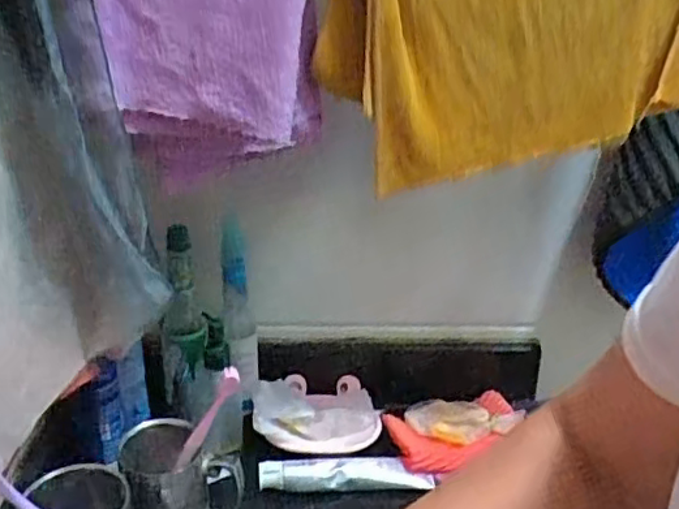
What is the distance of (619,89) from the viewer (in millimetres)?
606

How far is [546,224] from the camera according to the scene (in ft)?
2.715

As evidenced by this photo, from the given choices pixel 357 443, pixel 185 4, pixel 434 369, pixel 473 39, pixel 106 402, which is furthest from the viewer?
pixel 434 369

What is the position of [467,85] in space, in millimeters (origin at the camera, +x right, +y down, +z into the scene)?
(104, -139, 607)

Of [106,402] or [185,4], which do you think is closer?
[185,4]

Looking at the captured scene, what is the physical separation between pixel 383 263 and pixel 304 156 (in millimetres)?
213

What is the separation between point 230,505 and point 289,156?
325mm

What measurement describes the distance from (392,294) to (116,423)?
33.4 cm

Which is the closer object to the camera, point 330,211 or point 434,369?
point 330,211

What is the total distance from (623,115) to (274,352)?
0.458 m

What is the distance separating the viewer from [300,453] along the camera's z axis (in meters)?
0.777

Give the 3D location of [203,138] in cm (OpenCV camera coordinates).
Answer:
(-10.8, -9.3, 58.4)

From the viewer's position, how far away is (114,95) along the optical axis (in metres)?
0.540

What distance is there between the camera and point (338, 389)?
2.839 feet

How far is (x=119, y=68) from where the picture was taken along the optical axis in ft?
1.734

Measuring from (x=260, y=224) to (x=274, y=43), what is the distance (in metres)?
0.214

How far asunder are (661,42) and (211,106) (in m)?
0.355

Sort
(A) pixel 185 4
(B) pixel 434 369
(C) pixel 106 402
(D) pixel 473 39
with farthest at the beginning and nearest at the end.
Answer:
(B) pixel 434 369 → (C) pixel 106 402 → (D) pixel 473 39 → (A) pixel 185 4

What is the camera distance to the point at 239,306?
2.669ft

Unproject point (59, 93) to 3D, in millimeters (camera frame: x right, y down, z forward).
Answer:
(-198, -114, 514)

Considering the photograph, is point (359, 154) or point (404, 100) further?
point (359, 154)

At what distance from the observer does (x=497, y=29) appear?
59.3cm

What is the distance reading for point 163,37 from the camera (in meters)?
0.550
